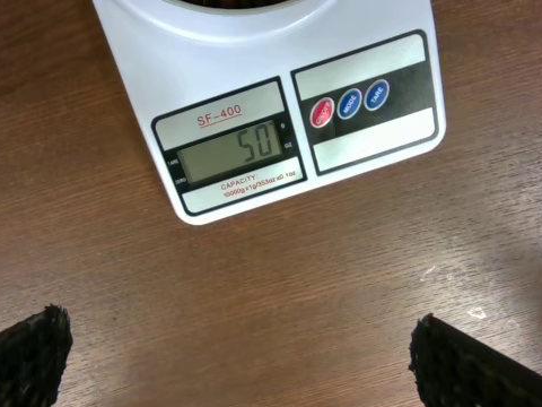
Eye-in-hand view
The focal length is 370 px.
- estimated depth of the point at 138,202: 21 centimetres.
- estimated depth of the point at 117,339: 23 centimetres.
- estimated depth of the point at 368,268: 23 centimetres.
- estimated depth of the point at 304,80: 18 centimetres.
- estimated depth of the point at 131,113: 20 centimetres.
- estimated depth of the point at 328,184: 22 centimetres.
